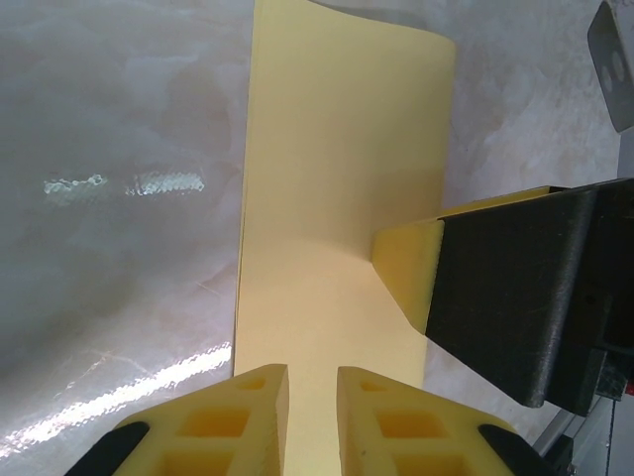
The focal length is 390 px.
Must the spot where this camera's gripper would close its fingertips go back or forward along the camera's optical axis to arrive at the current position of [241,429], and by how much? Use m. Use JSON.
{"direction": "back", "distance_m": 0.023}

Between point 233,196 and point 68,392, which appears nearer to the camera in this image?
point 68,392

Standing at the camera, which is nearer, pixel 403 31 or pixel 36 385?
pixel 36 385

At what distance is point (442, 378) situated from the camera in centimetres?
23.2

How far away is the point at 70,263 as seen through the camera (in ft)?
0.33

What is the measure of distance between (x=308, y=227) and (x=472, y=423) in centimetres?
9.7

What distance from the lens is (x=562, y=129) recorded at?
1.001 feet

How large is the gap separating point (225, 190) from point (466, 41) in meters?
0.16

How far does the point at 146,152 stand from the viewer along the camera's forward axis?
0.11 metres

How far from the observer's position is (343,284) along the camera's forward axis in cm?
16.6

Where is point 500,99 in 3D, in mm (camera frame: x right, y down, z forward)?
(116, -86, 235)

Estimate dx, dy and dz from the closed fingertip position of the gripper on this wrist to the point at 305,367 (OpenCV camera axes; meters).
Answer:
(-0.003, 0.017, 0.064)

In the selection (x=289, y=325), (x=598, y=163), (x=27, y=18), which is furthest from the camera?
(x=598, y=163)

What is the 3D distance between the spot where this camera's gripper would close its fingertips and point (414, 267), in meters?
0.04

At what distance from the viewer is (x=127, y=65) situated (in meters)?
0.10

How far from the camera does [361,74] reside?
0.16m

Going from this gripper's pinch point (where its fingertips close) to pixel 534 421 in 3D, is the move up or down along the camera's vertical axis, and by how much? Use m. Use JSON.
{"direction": "down", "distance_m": 0.132}

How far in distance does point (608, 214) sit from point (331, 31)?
0.11m

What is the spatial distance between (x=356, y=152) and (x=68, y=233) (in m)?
0.11

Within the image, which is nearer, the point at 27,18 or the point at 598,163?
the point at 27,18

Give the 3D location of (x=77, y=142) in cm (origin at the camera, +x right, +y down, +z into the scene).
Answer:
(-5.9, -2.5, 9.8)

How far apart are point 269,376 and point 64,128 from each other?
78mm

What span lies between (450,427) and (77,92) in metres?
0.11

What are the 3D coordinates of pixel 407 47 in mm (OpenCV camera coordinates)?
(43, -87, 173)

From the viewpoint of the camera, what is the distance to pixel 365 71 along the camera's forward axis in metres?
0.16

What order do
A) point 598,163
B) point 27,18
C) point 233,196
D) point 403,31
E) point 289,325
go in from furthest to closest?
point 598,163 → point 403,31 → point 289,325 → point 233,196 → point 27,18

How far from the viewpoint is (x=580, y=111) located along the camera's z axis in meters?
0.33
